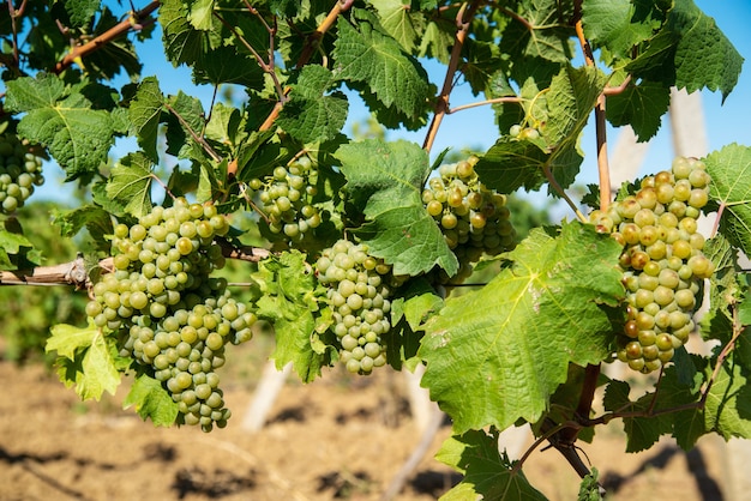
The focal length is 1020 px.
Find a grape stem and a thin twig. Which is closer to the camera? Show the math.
Grape stem: at (562, 192), depth ≈ 72.9 cm
Thin twig: at (485, 103), depth ≈ 80.7 cm
Compare the depths: 72.9 < 80.7
Answer: grape stem
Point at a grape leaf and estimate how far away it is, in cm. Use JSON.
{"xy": [524, 330], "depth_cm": 66.0}
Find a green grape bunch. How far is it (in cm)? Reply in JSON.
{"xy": [173, 305], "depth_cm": 77.7}
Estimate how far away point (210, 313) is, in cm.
78.1
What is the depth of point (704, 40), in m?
0.723
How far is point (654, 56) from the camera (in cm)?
73.1
